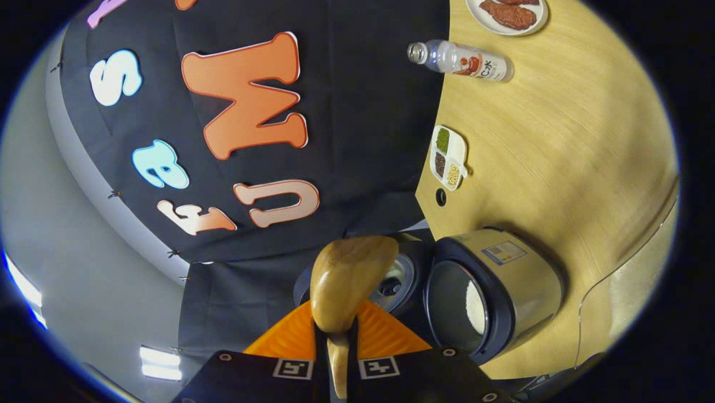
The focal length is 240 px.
Q1. Say which is nearer to the lens: point (203, 300) or point (209, 334).
A1. point (209, 334)

Q2. Say which is nearer to the lens: point (518, 242) or point (284, 263).
A2. point (518, 242)

Q3. Say which is nearer to the lens: point (368, 352) or point (417, 55).
A3. point (368, 352)

Q4. How far apart, point to point, are point (417, 55) and point (518, 242) in cm? Digits only.
A4. 34.3

Q5. What's the distance to point (358, 92) from the camera position in cm? Digits only.
A5. 54.1

Q6. How far apart are point (284, 263) and point (368, 352) in real space, point to point in cm? Digits only.
A6. 113.4

